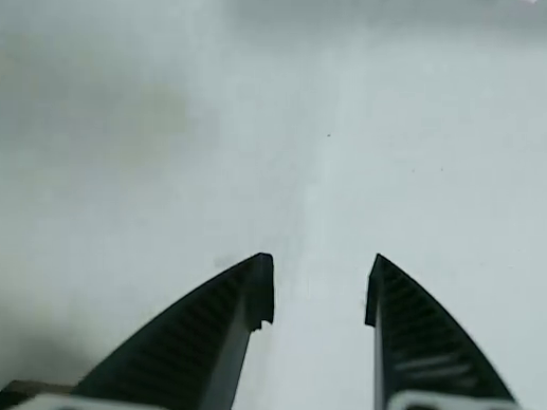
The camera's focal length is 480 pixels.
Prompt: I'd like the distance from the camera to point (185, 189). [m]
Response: 0.202m

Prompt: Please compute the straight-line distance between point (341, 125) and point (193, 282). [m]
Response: 0.094m

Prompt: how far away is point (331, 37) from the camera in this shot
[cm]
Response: 20.0cm

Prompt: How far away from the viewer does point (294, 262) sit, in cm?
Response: 21.4cm

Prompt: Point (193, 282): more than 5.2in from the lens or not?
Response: yes

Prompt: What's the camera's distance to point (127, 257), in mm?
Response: 204mm

